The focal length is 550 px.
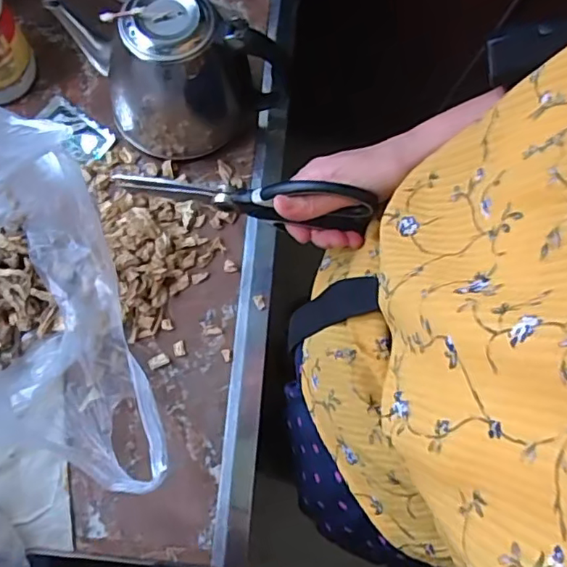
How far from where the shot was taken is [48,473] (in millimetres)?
493

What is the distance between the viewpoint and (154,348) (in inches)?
20.90

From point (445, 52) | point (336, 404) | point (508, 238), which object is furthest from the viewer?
point (445, 52)

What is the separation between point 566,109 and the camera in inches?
10.21

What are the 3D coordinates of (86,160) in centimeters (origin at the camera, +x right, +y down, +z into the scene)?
(-21.0, -13.1, 57.0)

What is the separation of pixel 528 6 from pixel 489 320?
86.4cm

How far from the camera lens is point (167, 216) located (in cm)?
55.8

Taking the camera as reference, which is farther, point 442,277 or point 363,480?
point 363,480

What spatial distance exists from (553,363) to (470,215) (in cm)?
13.2

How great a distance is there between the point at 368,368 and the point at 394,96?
2.589 feet

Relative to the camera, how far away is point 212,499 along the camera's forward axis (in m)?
0.51

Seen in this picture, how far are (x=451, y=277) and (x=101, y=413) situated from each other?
355 mm

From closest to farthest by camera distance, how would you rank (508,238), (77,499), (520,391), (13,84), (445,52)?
(520,391)
(508,238)
(77,499)
(13,84)
(445,52)

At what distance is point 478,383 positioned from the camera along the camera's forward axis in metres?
0.24

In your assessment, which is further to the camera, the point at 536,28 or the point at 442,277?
the point at 536,28

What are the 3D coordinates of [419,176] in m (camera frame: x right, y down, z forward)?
(0.088, -0.070, 0.364)

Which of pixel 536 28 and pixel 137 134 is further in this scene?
pixel 137 134

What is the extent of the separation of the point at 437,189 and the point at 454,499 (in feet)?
0.58

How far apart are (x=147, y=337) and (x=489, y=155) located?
0.35 metres

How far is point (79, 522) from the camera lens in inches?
19.33

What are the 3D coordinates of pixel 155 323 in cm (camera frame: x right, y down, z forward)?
(-12.5, 3.8, 53.6)

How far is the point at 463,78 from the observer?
104.0 centimetres

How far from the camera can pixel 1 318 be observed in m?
0.51
